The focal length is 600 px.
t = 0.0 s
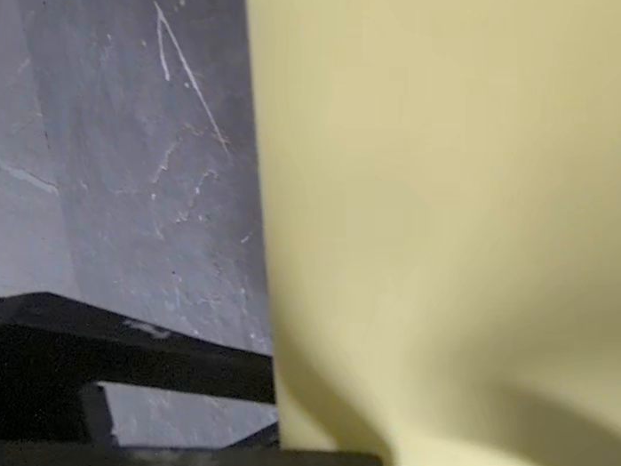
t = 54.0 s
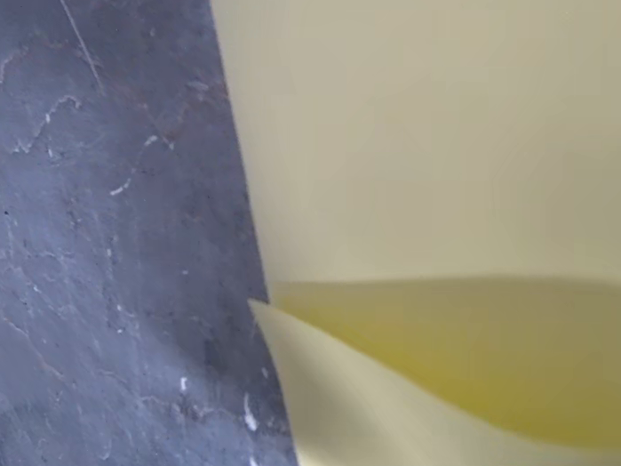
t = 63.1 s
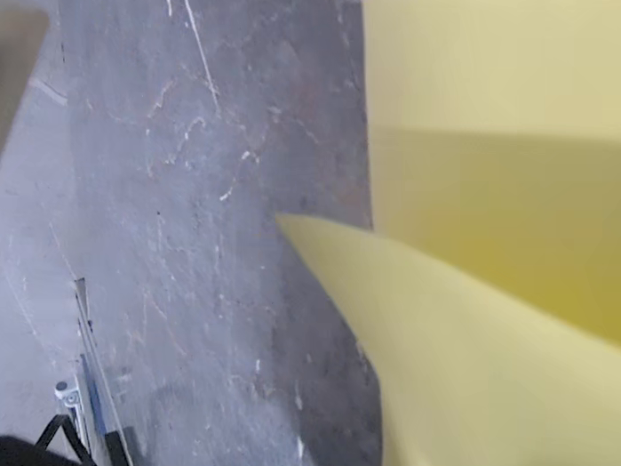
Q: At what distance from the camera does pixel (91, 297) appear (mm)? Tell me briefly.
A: Looks like 562 millimetres.
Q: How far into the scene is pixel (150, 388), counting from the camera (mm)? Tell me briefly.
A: Its depth is about 354 millimetres.
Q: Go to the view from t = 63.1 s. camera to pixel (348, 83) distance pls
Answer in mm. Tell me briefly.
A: Pixel (348, 83) sits about 111 millimetres away.
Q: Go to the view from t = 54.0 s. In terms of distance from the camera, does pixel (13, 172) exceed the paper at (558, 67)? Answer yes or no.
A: Yes
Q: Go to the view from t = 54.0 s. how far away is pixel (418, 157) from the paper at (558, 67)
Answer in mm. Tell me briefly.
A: Roughly 24 millimetres.
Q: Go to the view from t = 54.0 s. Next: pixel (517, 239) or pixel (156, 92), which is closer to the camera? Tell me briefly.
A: Going with pixel (517, 239).
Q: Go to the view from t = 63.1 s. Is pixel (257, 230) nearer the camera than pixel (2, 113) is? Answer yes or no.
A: No
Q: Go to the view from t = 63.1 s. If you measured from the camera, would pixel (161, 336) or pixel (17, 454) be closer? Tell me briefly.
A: Going with pixel (17, 454).
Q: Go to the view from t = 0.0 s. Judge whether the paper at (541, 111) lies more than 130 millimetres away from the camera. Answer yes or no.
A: No
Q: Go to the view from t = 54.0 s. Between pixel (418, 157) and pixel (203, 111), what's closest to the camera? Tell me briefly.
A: Pixel (418, 157) sits closer.
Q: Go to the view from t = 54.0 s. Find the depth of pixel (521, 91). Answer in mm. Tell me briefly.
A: Somewhere near 66 millimetres.
